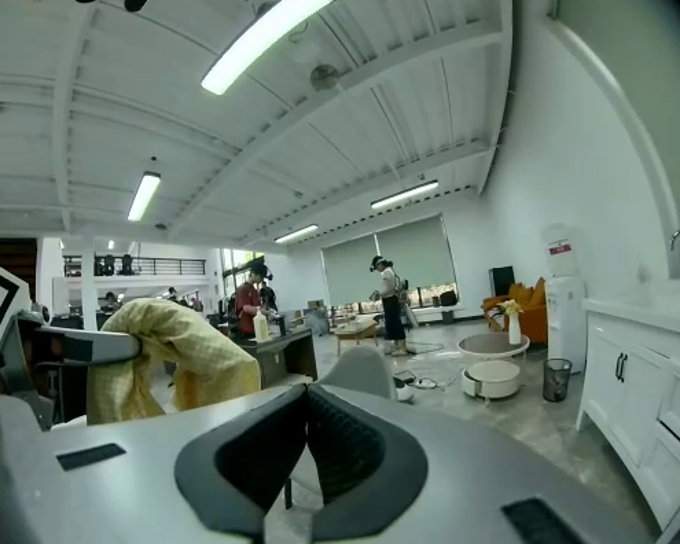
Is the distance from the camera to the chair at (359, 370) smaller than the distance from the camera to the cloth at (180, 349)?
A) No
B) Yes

A

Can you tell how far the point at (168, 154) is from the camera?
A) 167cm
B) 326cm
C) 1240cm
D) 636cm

A

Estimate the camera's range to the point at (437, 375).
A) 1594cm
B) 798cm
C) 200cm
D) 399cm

C

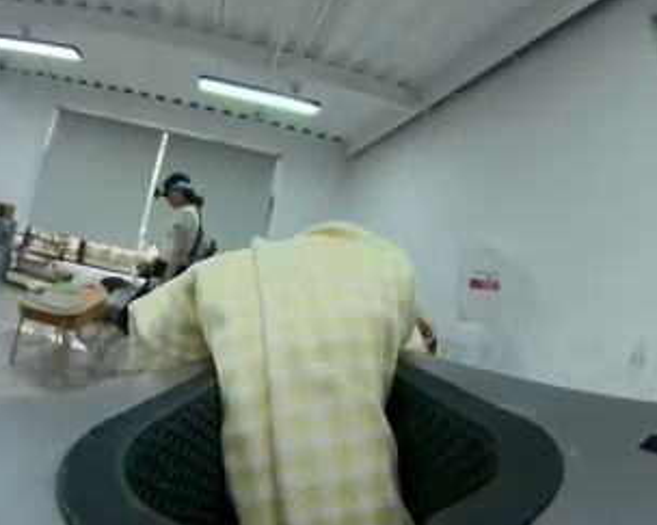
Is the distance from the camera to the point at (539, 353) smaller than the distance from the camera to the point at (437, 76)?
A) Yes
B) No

A

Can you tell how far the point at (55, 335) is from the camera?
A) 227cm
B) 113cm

A

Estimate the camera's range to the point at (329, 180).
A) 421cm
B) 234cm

A

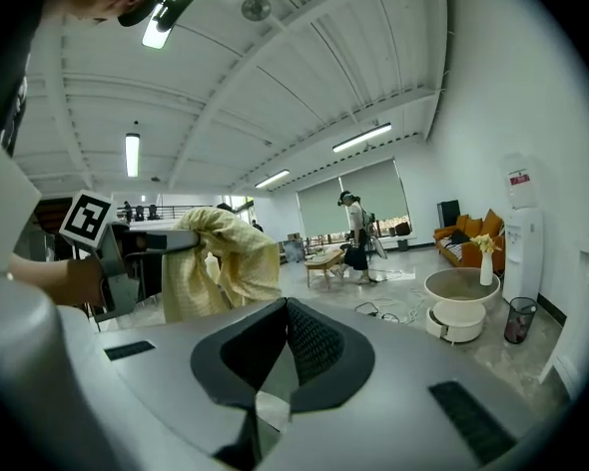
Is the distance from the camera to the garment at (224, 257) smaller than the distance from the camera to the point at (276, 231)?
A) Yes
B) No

A

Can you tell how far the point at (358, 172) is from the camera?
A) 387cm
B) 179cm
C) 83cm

A

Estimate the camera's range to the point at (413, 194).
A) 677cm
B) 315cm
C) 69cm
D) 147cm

B

